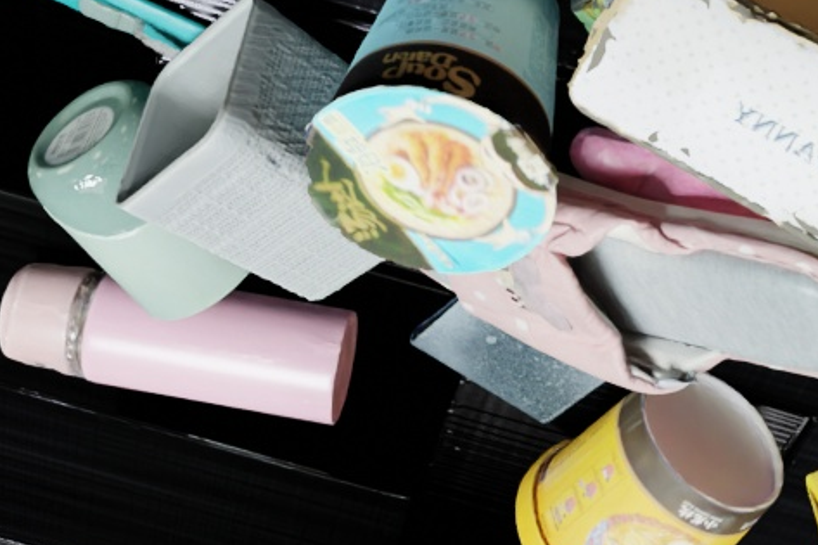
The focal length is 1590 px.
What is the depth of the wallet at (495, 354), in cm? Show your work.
Edges: (424, 321), (576, 403)
True size ≈ 9.7 cm
Size in pixels = √((576 − 424)² + (403 − 321)²) = 173 px
Depth = focal length × true size / size in pixels = 1590 × 9.7 / 173 = 89.2 cm
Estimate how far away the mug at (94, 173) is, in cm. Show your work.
Edges: (71, 101), (187, 318)
True size ≈ 12.8 cm
Size in pixels = √((187 − 71)² + (318 − 101)²) = 246 px
Depth = focal length × true size / size in pixels = 1590 × 12.8 / 246 = 82.7 cm
